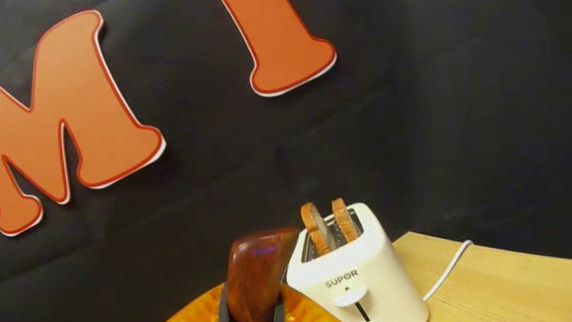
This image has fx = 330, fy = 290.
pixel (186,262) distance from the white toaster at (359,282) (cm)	27.3
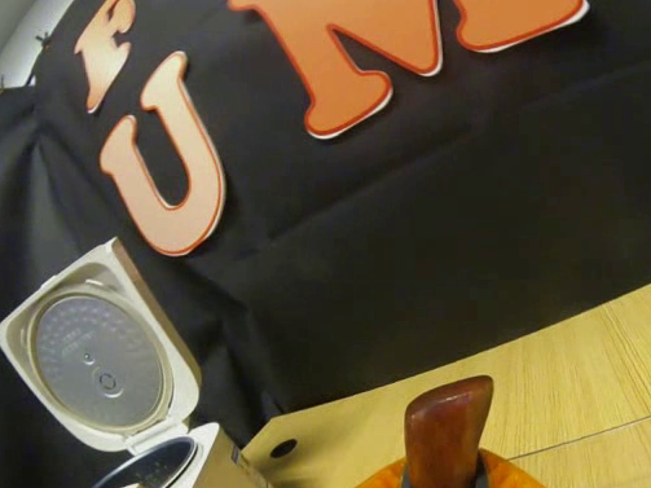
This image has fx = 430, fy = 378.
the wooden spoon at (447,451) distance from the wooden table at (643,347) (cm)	33.4
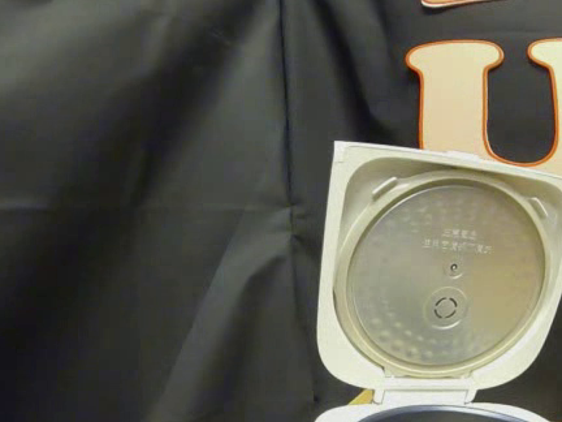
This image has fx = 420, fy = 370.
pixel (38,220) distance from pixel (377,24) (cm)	69.7
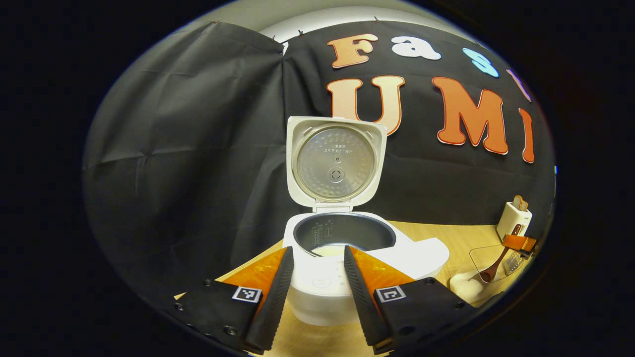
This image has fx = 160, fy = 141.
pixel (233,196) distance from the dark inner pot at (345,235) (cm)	45.7
